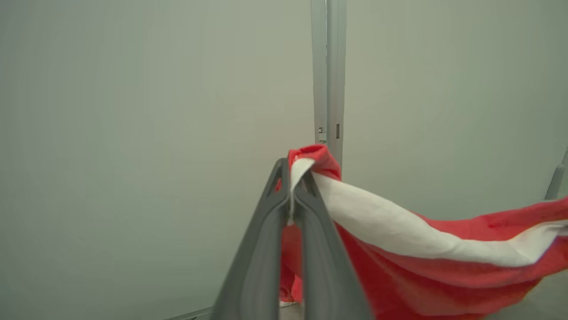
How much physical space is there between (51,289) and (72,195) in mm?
193

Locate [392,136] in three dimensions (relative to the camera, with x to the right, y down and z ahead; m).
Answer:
(0.261, -0.039, 0.509)

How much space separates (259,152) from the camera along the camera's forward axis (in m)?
0.41

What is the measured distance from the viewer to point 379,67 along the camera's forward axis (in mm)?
448

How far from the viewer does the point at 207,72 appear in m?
0.34

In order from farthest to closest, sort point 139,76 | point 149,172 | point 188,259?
point 188,259, point 149,172, point 139,76

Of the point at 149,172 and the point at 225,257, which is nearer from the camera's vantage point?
the point at 149,172

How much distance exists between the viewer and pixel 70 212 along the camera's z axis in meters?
0.33

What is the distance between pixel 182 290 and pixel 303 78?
48.8 centimetres

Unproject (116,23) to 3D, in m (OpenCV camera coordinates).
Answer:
(-0.232, -0.181, 0.288)

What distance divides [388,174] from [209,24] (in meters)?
0.50

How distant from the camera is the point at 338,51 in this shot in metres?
0.41

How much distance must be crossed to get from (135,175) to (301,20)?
382mm

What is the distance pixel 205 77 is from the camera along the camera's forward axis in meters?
0.34

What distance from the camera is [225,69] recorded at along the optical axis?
35.2cm

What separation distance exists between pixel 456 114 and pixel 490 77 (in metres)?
0.15

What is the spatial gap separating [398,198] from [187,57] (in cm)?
58.4

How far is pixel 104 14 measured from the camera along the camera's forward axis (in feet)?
0.92

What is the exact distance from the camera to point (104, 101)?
1.015ft

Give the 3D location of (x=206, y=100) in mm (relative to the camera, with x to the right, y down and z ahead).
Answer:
(-125, -87, 355)

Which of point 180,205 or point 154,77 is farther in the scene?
point 180,205

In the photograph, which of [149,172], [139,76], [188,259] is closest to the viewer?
[139,76]

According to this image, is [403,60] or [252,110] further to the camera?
[403,60]
